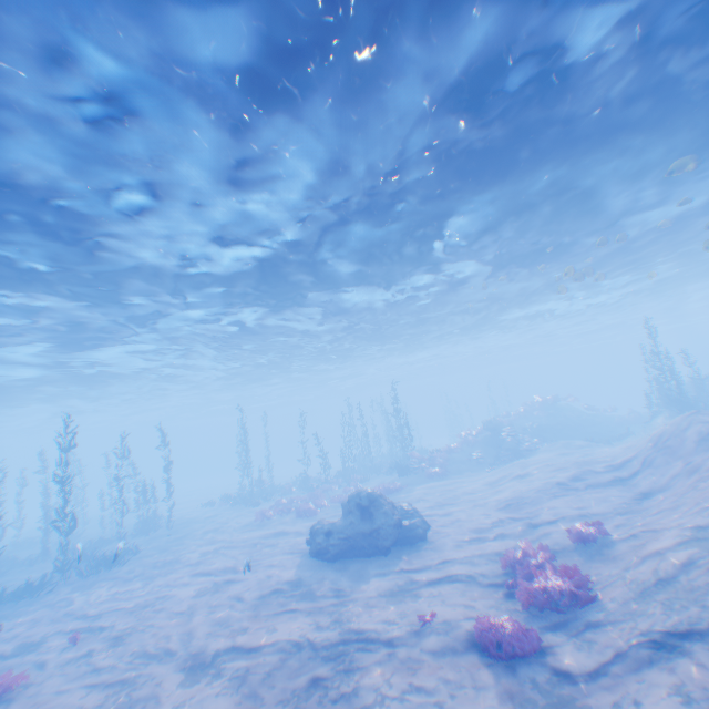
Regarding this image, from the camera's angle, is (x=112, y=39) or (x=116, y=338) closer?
(x=112, y=39)

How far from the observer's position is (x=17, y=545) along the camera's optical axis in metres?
26.1

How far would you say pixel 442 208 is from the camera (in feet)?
46.1

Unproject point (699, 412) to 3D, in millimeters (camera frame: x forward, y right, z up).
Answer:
(14844, 14449, -2435)

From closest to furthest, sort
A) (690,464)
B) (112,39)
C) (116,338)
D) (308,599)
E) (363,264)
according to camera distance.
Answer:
(112,39), (308,599), (690,464), (363,264), (116,338)

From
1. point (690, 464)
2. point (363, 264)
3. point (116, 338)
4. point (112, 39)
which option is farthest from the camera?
point (116, 338)

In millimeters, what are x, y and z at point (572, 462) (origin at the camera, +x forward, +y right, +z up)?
(18078, 11101, -5508)

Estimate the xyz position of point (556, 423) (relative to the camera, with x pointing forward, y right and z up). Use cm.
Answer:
(3288, 1875, -642)

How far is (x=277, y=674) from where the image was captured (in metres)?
7.80

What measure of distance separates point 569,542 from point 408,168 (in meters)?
13.0

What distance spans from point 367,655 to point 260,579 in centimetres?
677

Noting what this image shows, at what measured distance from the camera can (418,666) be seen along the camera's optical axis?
7289 mm

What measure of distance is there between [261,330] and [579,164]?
796 inches

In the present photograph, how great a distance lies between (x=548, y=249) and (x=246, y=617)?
21639 millimetres

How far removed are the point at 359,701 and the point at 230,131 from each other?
1276 cm

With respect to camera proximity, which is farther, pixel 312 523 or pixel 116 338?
pixel 116 338

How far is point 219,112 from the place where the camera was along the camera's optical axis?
8398 mm

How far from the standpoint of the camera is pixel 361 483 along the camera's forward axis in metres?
30.7

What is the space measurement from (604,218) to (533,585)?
667 inches

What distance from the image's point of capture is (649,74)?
9.45m

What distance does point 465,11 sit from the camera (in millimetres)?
7160

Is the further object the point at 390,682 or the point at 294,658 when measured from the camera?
the point at 294,658

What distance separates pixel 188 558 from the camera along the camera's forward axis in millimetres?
17484
